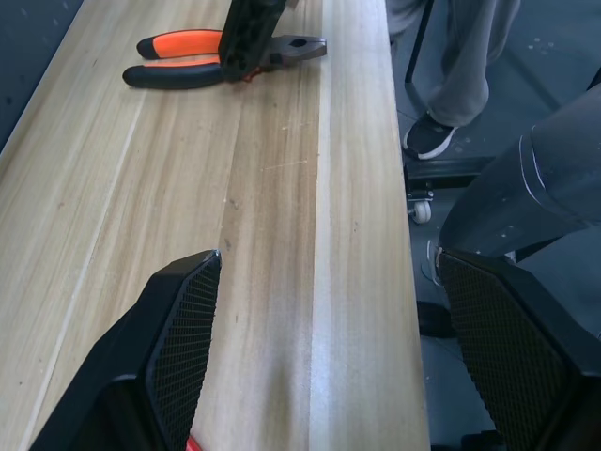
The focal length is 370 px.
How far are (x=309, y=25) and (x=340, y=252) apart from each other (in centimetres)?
20.4

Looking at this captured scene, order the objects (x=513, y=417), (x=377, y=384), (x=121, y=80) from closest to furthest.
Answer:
(x=513, y=417) < (x=377, y=384) < (x=121, y=80)

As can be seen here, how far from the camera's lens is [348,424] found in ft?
0.533

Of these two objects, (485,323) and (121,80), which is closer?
(485,323)

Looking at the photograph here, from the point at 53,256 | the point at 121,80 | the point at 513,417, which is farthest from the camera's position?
the point at 121,80

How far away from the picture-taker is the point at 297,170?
0.749 ft

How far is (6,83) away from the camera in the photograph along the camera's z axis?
10.86 inches

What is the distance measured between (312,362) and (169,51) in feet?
0.852

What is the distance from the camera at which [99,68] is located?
293 millimetres

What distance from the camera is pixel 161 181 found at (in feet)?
0.762

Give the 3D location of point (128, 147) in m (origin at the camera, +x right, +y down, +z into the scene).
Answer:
(-0.117, -0.055, 0.249)

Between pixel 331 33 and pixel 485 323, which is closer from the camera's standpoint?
pixel 485 323

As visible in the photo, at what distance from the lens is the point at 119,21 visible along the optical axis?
0.323 metres

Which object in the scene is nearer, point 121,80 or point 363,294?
point 363,294

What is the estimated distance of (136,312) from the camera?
6.9 centimetres

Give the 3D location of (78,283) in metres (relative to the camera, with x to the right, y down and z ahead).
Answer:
(-0.123, 0.031, 0.203)

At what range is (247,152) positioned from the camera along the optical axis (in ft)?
0.780

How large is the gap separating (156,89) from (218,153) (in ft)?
0.284

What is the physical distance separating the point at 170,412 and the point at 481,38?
0.964 m

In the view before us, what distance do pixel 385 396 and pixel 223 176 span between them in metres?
0.153

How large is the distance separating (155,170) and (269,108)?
87 millimetres

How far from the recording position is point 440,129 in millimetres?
999

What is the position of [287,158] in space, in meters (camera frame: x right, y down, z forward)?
(-0.008, -0.043, 0.233)
